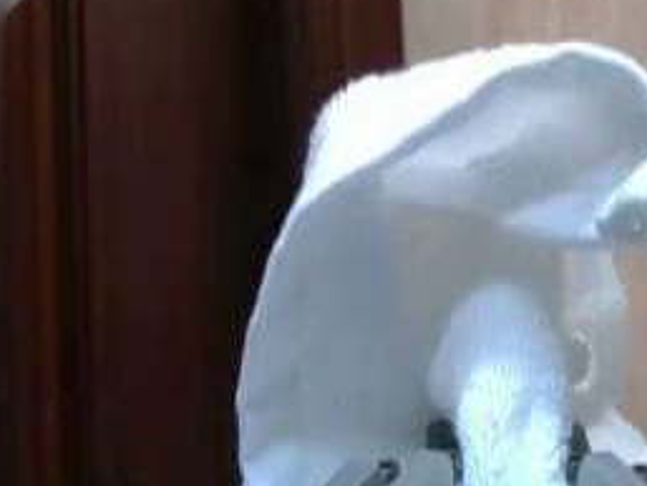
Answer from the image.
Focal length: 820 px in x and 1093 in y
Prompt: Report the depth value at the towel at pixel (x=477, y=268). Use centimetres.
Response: 19.9

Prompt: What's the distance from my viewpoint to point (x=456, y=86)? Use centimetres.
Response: 19.6

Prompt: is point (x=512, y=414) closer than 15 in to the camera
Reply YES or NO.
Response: YES

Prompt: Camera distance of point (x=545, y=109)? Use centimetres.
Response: 19.4

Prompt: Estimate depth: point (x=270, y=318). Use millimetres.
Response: 211

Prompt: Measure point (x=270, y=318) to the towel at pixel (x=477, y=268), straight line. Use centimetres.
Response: 5.2

